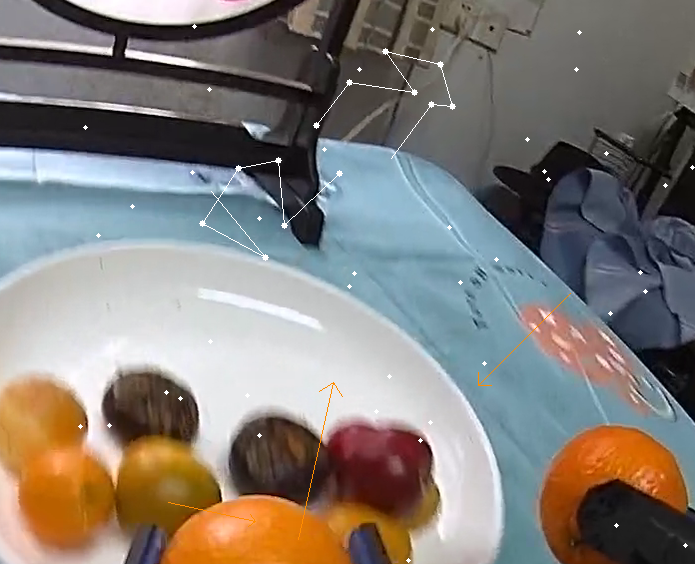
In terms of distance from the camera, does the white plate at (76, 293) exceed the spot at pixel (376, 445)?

Yes

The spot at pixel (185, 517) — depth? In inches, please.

7.7 inches

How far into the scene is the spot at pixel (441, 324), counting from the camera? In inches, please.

17.7 inches

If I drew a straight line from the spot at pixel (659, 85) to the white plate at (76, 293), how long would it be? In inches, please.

68.8 inches

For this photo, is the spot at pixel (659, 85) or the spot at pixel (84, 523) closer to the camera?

The spot at pixel (84, 523)

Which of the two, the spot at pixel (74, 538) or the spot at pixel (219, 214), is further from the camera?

The spot at pixel (219, 214)

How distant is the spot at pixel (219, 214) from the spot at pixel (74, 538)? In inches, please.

13.3 inches

